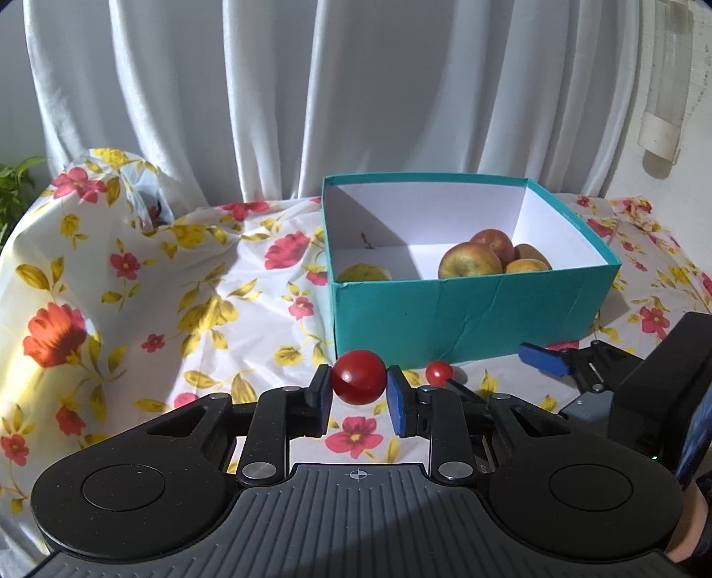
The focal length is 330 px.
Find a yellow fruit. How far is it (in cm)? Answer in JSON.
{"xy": [364, 272], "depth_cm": 31.6}
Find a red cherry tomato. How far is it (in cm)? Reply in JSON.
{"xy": [359, 377], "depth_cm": 13.9}
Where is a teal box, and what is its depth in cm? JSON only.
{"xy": [467, 320], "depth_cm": 26.5}
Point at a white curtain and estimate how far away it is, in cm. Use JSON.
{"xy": [311, 89], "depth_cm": 41.5}
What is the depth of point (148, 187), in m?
0.468
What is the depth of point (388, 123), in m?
0.506
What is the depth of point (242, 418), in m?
0.091
